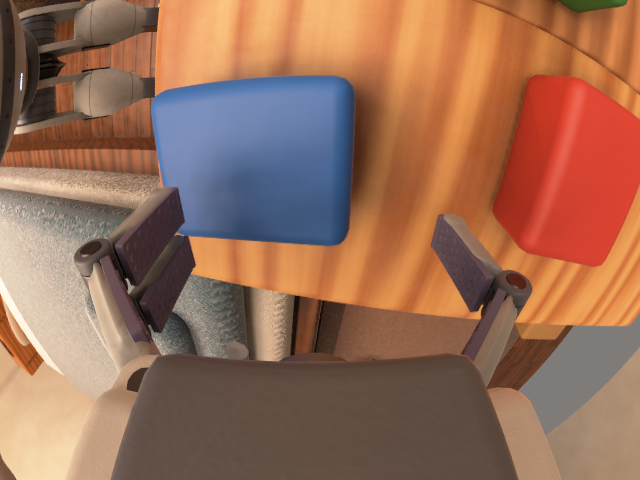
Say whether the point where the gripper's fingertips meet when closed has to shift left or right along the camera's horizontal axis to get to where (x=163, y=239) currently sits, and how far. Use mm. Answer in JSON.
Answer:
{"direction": "left", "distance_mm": 59}

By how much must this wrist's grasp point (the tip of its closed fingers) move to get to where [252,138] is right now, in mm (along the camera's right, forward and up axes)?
(-27, -5, 42)

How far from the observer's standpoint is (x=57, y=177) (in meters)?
0.712

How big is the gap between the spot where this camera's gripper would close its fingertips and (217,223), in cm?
5.7

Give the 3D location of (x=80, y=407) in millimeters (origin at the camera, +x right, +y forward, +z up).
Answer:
(-2343, 1800, -1639)

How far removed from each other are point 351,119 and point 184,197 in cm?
9.8

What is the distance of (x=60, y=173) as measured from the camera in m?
0.745

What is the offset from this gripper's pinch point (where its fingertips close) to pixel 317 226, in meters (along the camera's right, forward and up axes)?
(0.003, 0.015, 0.002)

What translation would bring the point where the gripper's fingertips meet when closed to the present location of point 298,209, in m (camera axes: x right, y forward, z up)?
(-0.006, 0.011, 0.010)

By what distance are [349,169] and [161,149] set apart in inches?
3.96

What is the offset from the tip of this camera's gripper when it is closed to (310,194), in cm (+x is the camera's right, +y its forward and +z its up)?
(0.0, 0.6, 1.7)

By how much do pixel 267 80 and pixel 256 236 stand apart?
8.2 centimetres

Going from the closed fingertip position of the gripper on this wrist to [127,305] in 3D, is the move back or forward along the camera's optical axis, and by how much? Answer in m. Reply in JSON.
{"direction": "back", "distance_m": 0.075}

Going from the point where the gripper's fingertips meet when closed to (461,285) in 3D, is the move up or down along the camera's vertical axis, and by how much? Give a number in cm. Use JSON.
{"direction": "down", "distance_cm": 2.4}

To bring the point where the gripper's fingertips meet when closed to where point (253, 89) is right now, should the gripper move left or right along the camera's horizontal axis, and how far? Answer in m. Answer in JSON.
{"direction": "left", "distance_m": 0.026}

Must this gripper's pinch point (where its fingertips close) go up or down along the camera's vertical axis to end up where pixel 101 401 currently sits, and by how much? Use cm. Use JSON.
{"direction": "down", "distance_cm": 3.3}

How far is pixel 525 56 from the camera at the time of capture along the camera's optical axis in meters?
0.130

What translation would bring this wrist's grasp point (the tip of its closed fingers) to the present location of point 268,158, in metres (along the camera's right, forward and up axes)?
(-0.020, -0.001, 0.033)

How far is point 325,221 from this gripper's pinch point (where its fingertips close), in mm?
15

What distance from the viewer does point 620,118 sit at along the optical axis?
88mm
